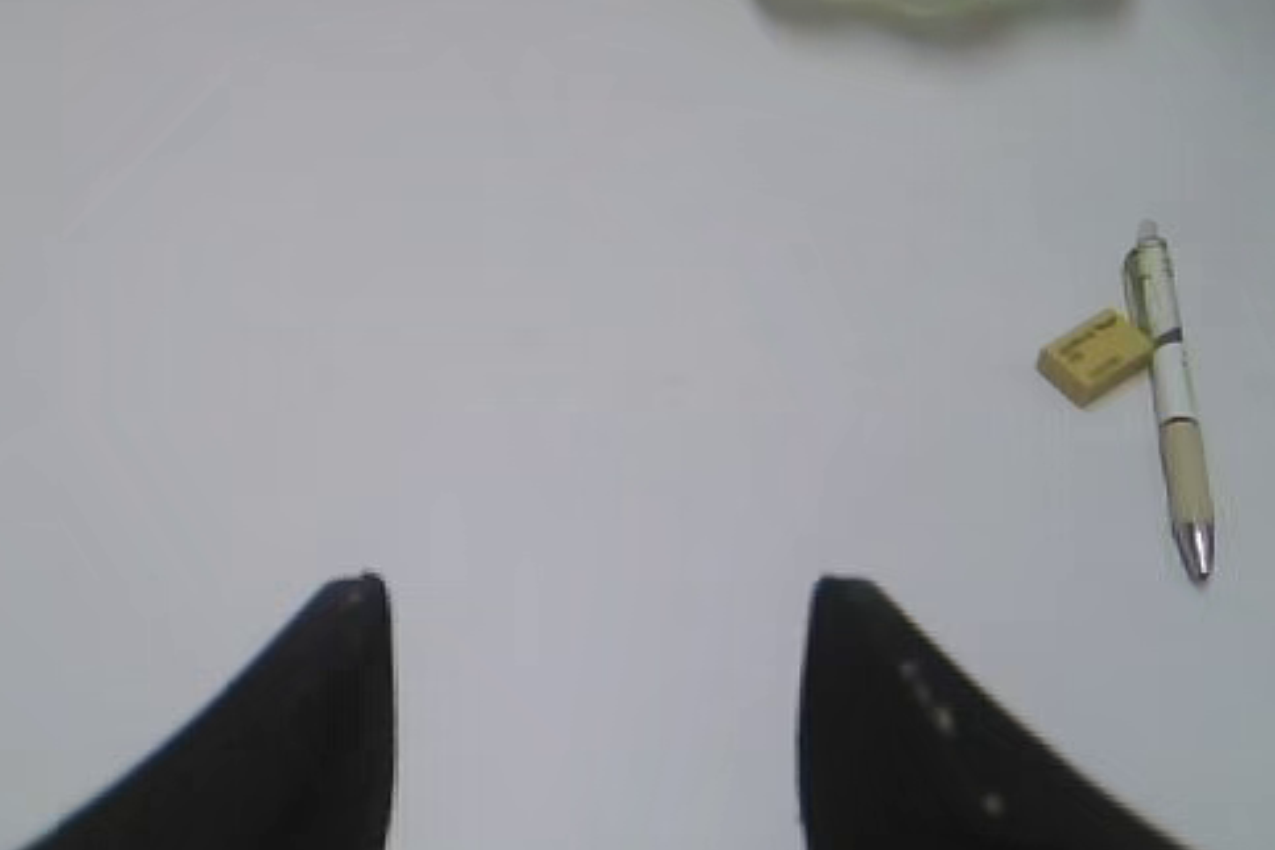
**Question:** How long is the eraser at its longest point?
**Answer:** 3.4 cm

